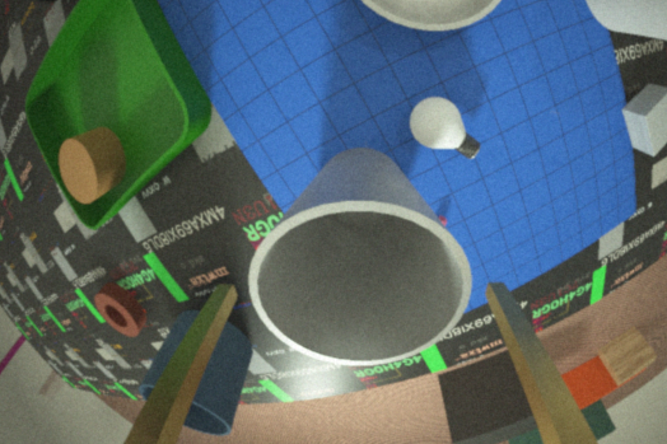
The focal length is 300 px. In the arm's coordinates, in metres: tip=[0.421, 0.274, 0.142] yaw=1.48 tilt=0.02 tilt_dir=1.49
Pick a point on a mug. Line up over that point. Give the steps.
Mug: pixel (215, 379)
Where the gripper would land: (360, 185)
Error right in the picture ≈ -0.118 m
Error up in the picture ≈ -0.137 m
Picture right, in the arm's axes = (cos(yaw), sin(yaw)) = (cos(1.48), sin(1.48)) = (0.091, 0.996)
Picture up, in the arm's axes = (-sin(yaw), cos(yaw)) = (-0.996, 0.091)
Move = error right × picture right + error up × picture up = -0.118 × (0.091, 0.996) + (-0.137) × (-0.996, 0.091) = (0.126, -0.130) m
Goal = tip + move = (0.421, 0.274) + (0.126, -0.130) = (0.547, 0.144) m
Length of the move = √(0.126² + (-0.130)²) = 0.181 m
Already lined up (within 0.02 m)? 0.181 ≥ 0.02, so no
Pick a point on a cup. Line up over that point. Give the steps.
Cup: pixel (360, 266)
Where the gripper would land: (360, 185)
Error right in the picture ≈ 0.000 m
Error up in the picture ≈ -0.032 m
Picture right, in the arm's axes = (cos(yaw), sin(yaw)) = (cos(1.48), sin(1.48)) = (0.091, 0.996)
Picture up, in the arm's axes = (-sin(yaw), cos(yaw)) = (-0.996, 0.091)
Move = error right × picture right + error up × picture up = 0.000 × (0.091, 0.996) + (-0.032) × (-0.996, 0.091) = (0.032, -0.003) m
Goal = tip + move = (0.421, 0.274) + (0.032, -0.003) = (0.453, 0.271) m
Length of the move = √(0.032² + (-0.003)²) = 0.032 m
Already lined up (within 0.02 m)? 0.032 ≥ 0.02, so no
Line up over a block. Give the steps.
Block: pixel (651, 118)
Where the gripper would land: (360, 185)
Error right in the picture ≈ 0.200 m
Error up in the picture ≈ 0.054 m
Picture right, in the arm's axes = (cos(yaw), sin(yaw)) = (cos(1.48), sin(1.48)) = (0.091, 0.996)
Picture up, in the arm's axes = (-sin(yaw), cos(yaw)) = (-0.996, 0.091)
Move = error right × picture right + error up × picture up = 0.200 × (0.091, 0.996) + 0.054 × (-0.996, 0.091) = (-0.036, 0.204) m
Goal = tip + move = (0.421, 0.274) + (-0.036, 0.204) = (0.385, 0.478) m
Length of the move = √((-0.036)² + 0.204²) = 0.207 m
Already lined up (within 0.02 m)? 0.207 ≥ 0.02, so no
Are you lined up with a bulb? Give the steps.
Bulb: pixel (442, 127)
Where the gripper would land: (360, 185)
Error right in the picture ≈ 0.041 m
Error up in the picture ≈ 0.039 m
Picture right, in the arm's axes = (cos(yaw), sin(yaw)) = (cos(1.48), sin(1.48)) = (0.091, 0.996)
Picture up, in the arm's axes = (-sin(yaw), cos(yaw)) = (-0.996, 0.091)
Move = error right × picture right + error up × picture up = 0.041 × (0.091, 0.996) + 0.039 × (-0.996, 0.091) = (-0.035, 0.044) m
Goal = tip + move = (0.421, 0.274) + (-0.035, 0.044) = (0.386, 0.318) m
Length of the move = √((-0.035)² + 0.044²) = 0.056 m
Lined up (within 0.02 m)? 0.056 ≥ 0.02, so no
